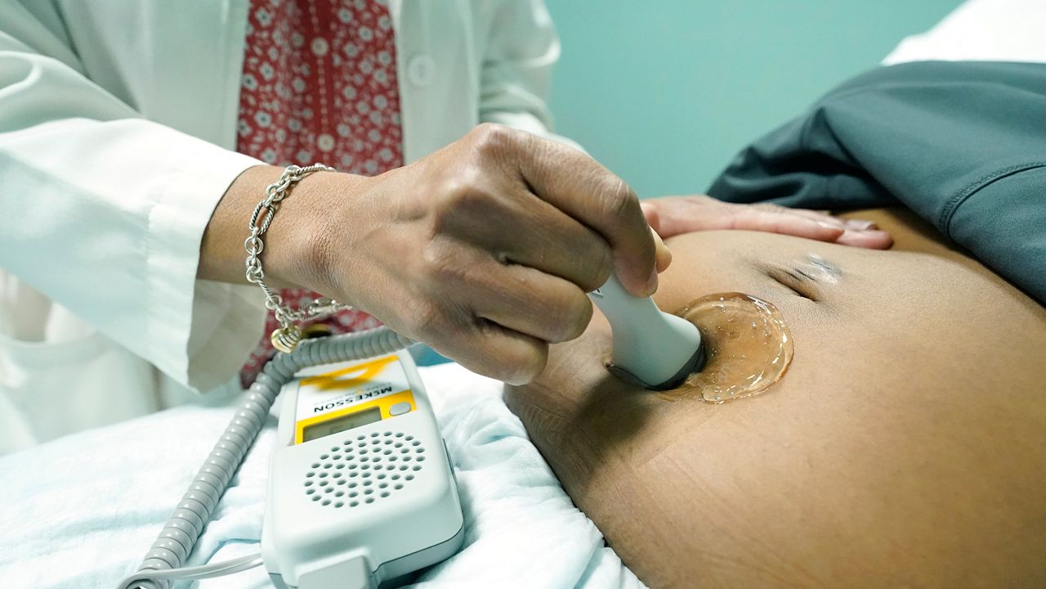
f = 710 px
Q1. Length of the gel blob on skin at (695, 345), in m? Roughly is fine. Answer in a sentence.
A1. The object referred to as the gel blob on skin at (695, 345) is roughly 0.07 meters long.

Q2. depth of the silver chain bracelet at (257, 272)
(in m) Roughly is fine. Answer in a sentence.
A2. From the lens, the silver chain bracelet at (257, 272) is about 0.29 meters away.

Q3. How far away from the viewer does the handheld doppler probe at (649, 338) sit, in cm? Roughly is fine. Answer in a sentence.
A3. The distance between the lens and the handheld doppler probe at (649, 338) is 26 centimeters.

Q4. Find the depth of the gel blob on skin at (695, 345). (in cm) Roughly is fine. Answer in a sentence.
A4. Measured from the camera, the gel blob on skin at (695, 345) is 28 centimeters away.

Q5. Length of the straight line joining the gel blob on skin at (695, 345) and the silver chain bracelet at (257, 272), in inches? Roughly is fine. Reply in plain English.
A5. Straight-line distance, the gel blob on skin at (695, 345) to the silver chain bracelet at (257, 272): 7 inches.

